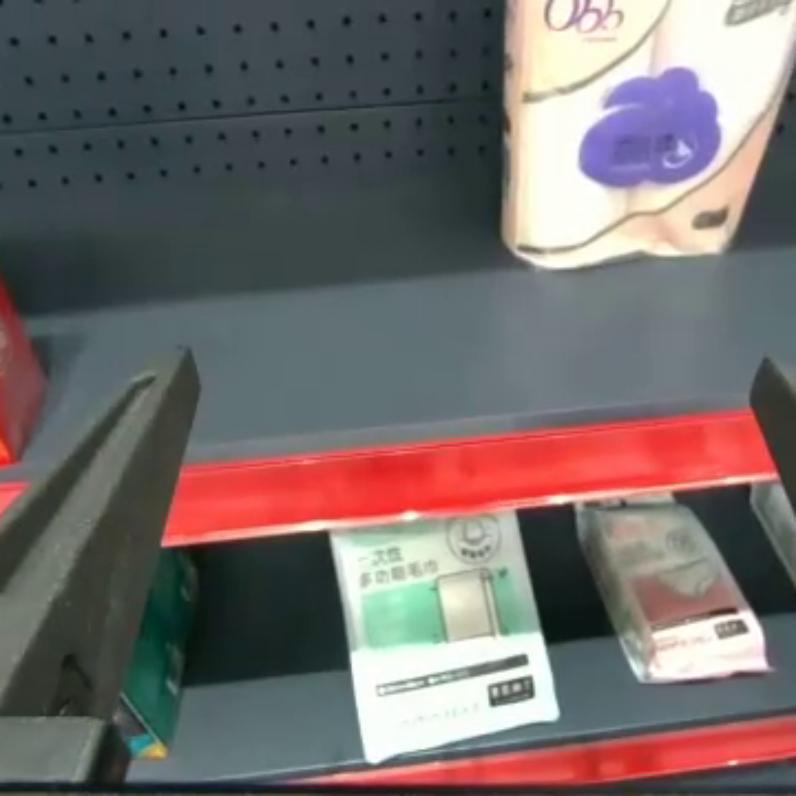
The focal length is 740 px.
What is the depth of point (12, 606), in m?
0.080
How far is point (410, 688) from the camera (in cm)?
62.8
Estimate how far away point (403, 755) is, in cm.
62.1
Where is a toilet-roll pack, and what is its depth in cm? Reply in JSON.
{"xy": [644, 78], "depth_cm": 37.7}
